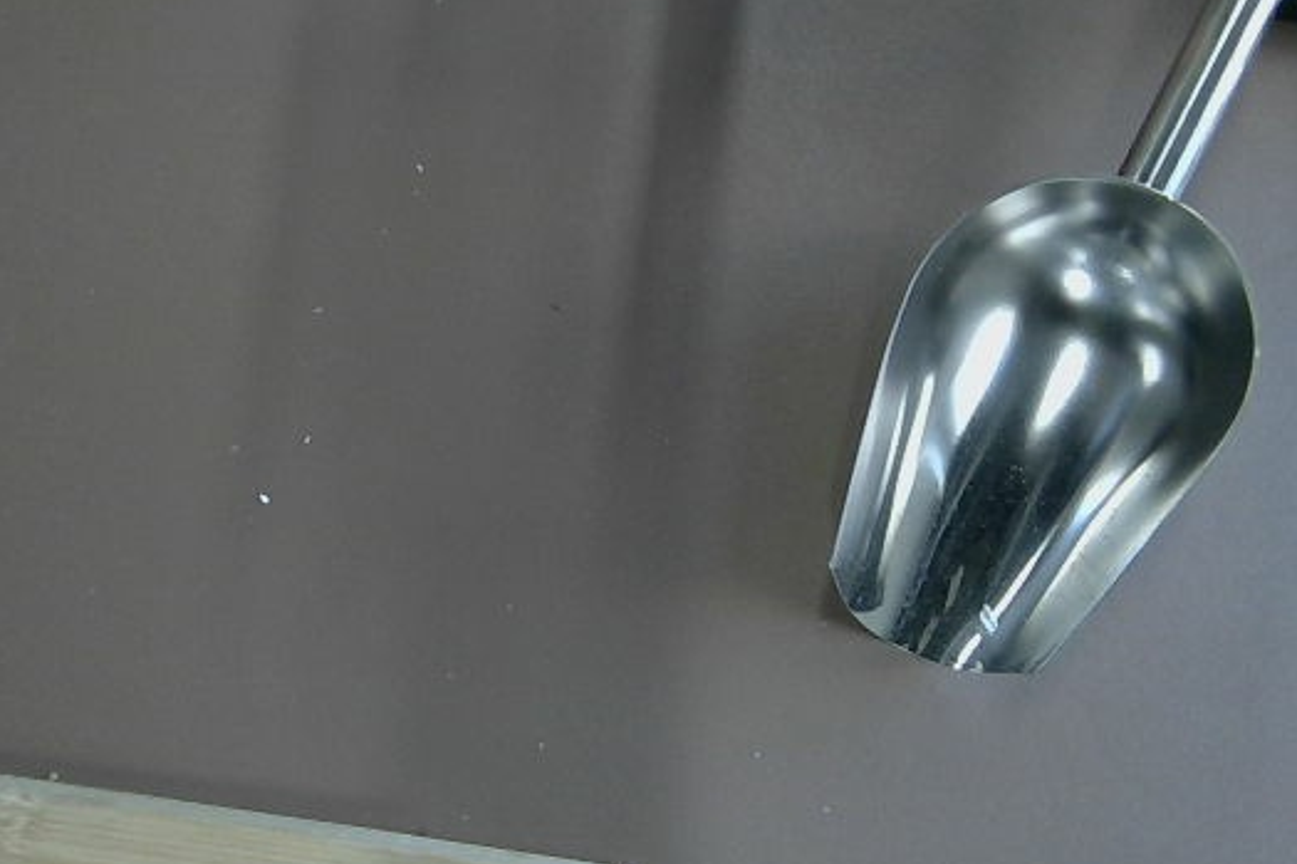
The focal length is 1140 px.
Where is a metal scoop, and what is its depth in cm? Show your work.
Position in the image: (1053, 454)
Endpoints: (1012, 192), (1251, 377)
Size in pixels = √((1251 − 1012)² + (377 − 192)²) = 302 px
Real size ≈ 8.3 cm
Depth = focal length × real size / size in pixels = 1140 × 8.3 / 302 = 31.3 cm
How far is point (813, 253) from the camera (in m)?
0.365
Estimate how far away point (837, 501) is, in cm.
35.9
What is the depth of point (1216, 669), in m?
0.347
